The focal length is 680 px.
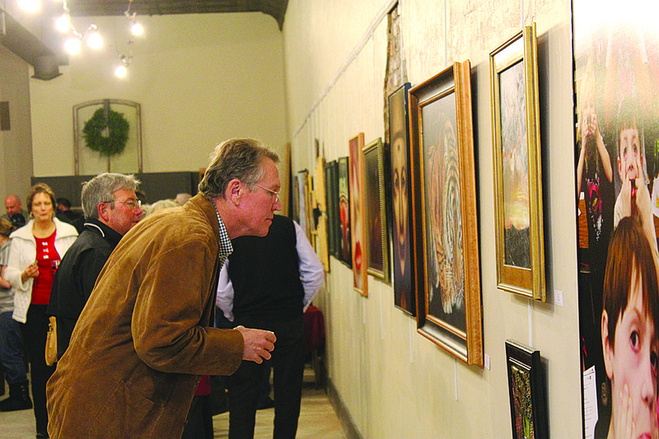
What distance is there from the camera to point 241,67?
15.1m

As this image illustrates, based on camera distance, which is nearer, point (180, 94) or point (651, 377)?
point (651, 377)

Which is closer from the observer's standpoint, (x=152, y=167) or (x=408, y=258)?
(x=408, y=258)

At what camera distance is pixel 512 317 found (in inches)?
86.6

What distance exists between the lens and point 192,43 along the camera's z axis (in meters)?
15.0

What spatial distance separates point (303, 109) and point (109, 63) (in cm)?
707

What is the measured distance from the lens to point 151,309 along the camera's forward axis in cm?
220

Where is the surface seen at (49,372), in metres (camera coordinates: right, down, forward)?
(-2.57, 1.41, 6.25)

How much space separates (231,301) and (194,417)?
3.45 ft

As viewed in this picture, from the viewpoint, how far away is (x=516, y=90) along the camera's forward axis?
6.57 feet

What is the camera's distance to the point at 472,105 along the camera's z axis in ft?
8.11

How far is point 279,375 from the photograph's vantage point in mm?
5012

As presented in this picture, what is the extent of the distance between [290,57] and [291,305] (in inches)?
324

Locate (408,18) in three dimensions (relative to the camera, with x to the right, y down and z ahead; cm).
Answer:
(39, -99, 336)

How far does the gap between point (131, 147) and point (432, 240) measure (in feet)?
42.6

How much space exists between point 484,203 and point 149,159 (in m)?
13.3

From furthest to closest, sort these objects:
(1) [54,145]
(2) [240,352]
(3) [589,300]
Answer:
(1) [54,145] > (2) [240,352] > (3) [589,300]

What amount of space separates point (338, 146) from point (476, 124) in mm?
3569

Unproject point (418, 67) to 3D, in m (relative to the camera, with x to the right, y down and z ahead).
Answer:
(0.42, -0.73, 3.26)

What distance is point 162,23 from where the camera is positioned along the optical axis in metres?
15.0

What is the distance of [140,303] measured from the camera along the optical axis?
225 centimetres

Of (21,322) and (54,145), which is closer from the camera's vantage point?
(21,322)

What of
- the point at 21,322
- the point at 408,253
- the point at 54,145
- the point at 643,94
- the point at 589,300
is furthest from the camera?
the point at 54,145
